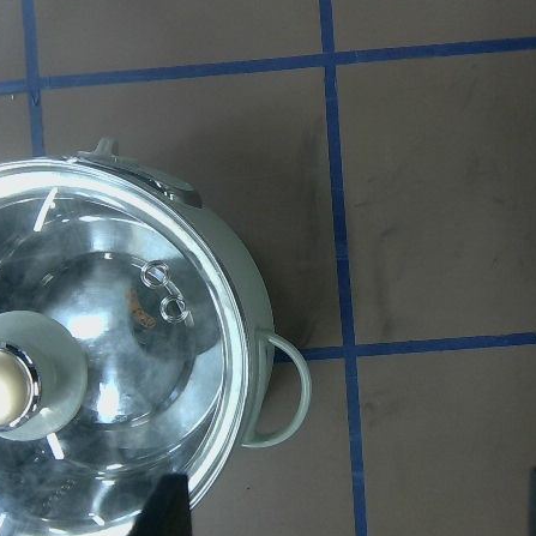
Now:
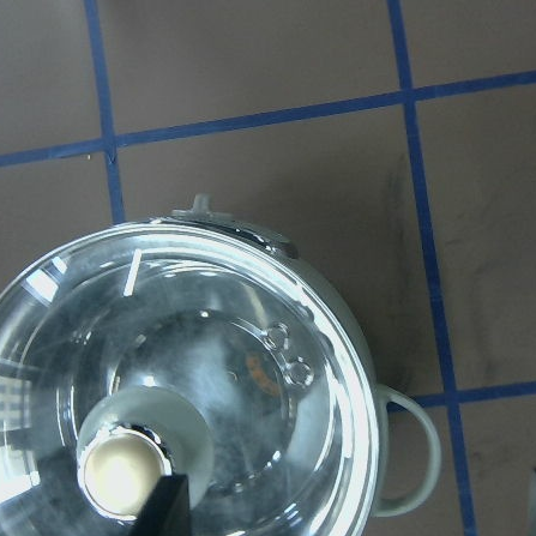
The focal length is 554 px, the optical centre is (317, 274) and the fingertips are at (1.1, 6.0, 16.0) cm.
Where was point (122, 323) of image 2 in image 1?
[30, 259]
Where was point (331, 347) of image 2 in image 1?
[216, 293]
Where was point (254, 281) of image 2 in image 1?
[149, 224]
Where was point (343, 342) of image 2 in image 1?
[225, 288]
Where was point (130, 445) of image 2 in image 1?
[2, 362]
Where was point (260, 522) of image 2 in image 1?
[141, 458]
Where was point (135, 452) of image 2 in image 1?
[7, 370]
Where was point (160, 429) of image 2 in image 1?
[33, 352]
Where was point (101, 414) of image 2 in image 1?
out of view
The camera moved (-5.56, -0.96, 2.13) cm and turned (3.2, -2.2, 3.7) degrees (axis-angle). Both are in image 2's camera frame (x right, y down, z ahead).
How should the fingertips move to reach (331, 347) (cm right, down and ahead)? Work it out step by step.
In image 1: (216, 293)
Lens distortion: small
Corrected for the turn = (216, 293) rotated by (-3.2, 2.2, -3.7) degrees = (240, 330)
Shift in x = 240 − 331 = -91 px
Pixels from centre = 240 − 317 = -77 px
Depth = (focal length × move right − pixels from centre × move ahead) ÷ shift = (554 × (-5.56) − (-77) × 2.13) ÷ (-91) = (-3080.24 − (-164.01)) ÷ (-91) = -2916.23 ÷ (-91) = 32.0 cm
Right of the camera = (x − centre x) × depth ÷ focal length = (331 − 317) × 32.0 ÷ 554 = 0.8 cm
Down from the camera = (y − centre y) × depth ÷ focal length = (347 − 274) × 32.0 ÷ 554 = 4.2 cm
From the fingertips = (right, down, depth) − fingertips = (0.8, 4.2, 32.0) − (1.1, 6.0, 16.0) = (-0.3, -1.8, 16.0) cm
If I closed now, would that point be between the fingertips? no
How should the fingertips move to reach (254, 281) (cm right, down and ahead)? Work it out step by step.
In image 1: (149, 224)
Lens distortion: small
Corrected for the turn = (149, 224) rotated by (-3.2, 2.2, -3.7) degrees = (171, 266)
Shift in x = 171 − 254 = -83 px
Pixels from centre = 171 − 317 = -146 px
Depth = (focal length × move right − pixels from centre × move ahead) ÷ shift = (554 × (-5.56) − (-146) × 2.13) ÷ (-83) = (-3080.24 − (-310.98)) ÷ (-83) = -2769.26 ÷ (-83) = 33.4 cm
Right of the camera = (x − centre x) × depth ÷ focal length = (254 − 317) × 33.4 ÷ 554 = -3.8 cm
Down from the camera = (y − centre y) × depth ÷ focal length = (281 − 274) × 33.4 ÷ 554 = 0.4 cm
From the fingertips = (right, down, depth) − fingertips = (-3.8, 0.4, 33.4) − (1.1, 6.0, 16.0) = (-4.9, -5.6, 17.4) cm
If I closed now, would that point be between the fingertips? no
